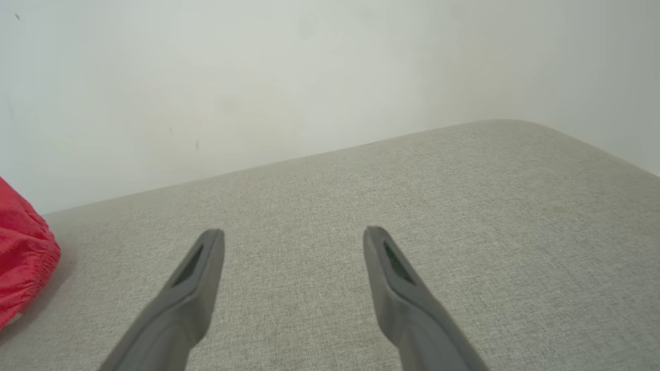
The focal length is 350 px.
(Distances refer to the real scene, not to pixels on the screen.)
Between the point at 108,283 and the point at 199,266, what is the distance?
233 millimetres

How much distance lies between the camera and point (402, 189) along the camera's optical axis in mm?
331

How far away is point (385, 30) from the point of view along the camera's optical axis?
1.894 ft

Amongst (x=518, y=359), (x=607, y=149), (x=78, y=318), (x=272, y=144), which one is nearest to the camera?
(x=518, y=359)

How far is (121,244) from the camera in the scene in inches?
12.31

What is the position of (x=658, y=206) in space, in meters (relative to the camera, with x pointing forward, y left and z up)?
(0.269, -0.245, -0.016)

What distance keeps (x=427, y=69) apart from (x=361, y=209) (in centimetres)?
38.8

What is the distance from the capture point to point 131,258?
289 mm

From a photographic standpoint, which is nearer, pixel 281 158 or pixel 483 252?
pixel 483 252

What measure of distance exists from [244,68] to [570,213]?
0.48 m

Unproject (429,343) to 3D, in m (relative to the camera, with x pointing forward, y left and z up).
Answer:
(0.071, -0.021, -0.033)

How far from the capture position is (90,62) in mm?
534

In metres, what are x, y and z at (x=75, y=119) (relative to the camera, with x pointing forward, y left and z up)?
(0.560, 0.417, 0.109)

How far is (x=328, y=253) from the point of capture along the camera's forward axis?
260mm

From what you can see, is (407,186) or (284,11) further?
(284,11)

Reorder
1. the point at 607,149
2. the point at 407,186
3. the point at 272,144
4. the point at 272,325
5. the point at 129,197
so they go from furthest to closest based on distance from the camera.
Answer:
the point at 607,149 > the point at 272,144 > the point at 129,197 > the point at 407,186 > the point at 272,325

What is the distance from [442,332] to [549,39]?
2.254 feet

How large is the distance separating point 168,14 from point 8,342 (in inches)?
18.66

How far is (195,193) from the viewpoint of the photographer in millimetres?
401

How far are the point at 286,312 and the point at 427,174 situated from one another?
20.5 centimetres

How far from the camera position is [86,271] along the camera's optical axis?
0.28 m

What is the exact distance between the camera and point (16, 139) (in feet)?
1.83

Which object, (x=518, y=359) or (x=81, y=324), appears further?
(x=81, y=324)
